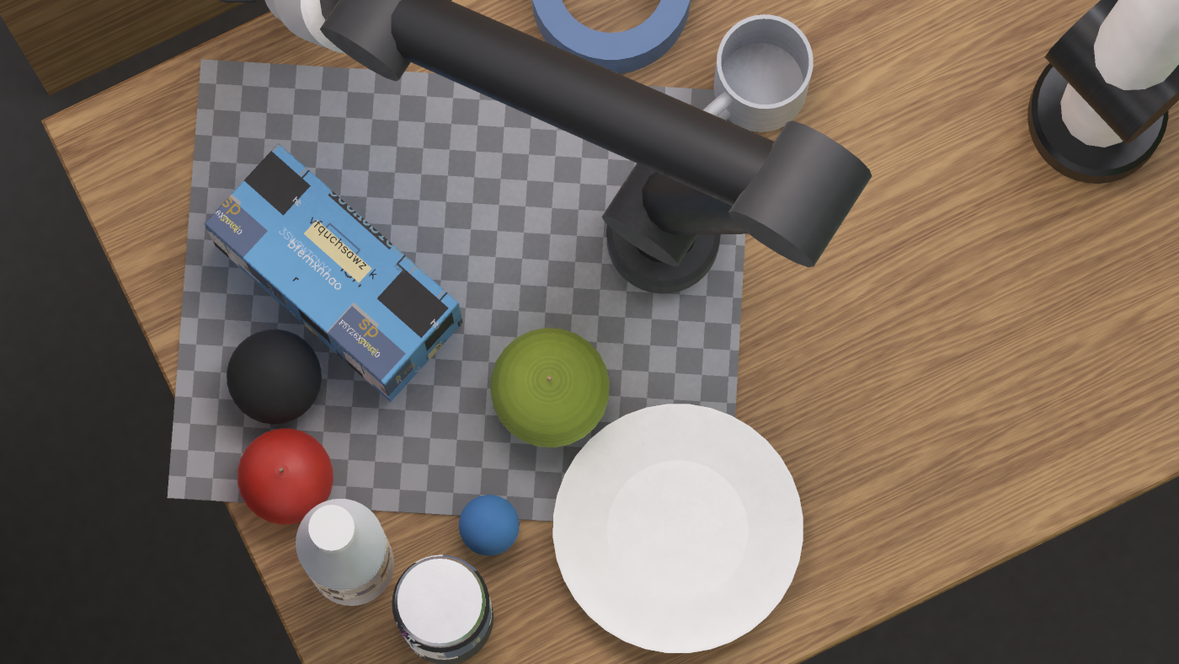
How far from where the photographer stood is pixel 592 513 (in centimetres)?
296.7

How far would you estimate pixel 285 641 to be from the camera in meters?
3.911

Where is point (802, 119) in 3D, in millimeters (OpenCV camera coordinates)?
(153, -153, 3023)

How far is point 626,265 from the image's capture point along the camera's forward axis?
2.969m

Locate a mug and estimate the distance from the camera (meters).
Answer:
(761, 73), 3.022 meters

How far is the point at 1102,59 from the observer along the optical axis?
2801mm

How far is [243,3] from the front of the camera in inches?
157.71

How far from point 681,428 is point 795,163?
460 mm

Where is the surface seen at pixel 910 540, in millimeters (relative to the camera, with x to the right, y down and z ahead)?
(227, 147, 2976)

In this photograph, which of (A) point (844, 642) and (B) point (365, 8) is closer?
(B) point (365, 8)

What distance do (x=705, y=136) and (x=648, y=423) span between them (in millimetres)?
425

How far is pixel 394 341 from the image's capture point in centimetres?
290.6

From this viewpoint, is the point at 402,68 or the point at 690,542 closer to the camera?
the point at 402,68

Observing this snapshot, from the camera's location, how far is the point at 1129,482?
2982 millimetres

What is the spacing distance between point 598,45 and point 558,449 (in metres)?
0.288

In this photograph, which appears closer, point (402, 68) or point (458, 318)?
point (402, 68)

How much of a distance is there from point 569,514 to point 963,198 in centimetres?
36.4

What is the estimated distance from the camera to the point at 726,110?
2.997 meters

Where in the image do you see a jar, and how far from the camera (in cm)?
(443, 609), 283.7 cm
